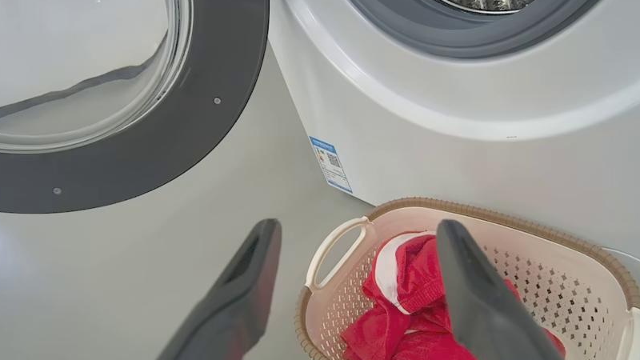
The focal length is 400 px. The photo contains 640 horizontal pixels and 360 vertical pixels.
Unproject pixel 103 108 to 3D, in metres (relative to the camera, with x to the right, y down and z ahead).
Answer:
(-0.224, -0.074, 0.419)

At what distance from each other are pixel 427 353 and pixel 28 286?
80.3cm

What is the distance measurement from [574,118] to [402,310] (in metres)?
0.22

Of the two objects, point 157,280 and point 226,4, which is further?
point 157,280

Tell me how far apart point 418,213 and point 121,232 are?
66.1 centimetres

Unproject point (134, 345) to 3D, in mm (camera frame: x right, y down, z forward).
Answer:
(-269, 243, 593)

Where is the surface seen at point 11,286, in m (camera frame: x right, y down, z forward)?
(-0.618, 0.214, 0.816)

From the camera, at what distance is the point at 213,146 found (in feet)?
1.66

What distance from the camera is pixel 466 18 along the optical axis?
0.37 metres

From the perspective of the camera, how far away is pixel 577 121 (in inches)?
11.20

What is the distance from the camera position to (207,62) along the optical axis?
1.442 feet

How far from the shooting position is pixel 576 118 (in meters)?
0.28

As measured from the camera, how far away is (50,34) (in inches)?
13.98

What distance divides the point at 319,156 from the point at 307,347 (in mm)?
358

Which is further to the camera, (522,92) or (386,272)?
(386,272)

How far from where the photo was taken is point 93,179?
47.1cm

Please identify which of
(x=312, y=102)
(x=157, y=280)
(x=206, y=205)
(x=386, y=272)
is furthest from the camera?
(x=206, y=205)

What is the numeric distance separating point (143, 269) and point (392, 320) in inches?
20.39

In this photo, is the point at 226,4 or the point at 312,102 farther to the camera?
the point at 312,102

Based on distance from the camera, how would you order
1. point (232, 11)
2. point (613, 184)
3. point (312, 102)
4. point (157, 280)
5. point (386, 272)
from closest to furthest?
point (613, 184), point (386, 272), point (232, 11), point (312, 102), point (157, 280)

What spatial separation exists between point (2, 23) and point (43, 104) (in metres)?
0.08

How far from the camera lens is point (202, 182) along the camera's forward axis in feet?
2.93

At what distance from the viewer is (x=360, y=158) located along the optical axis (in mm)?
559
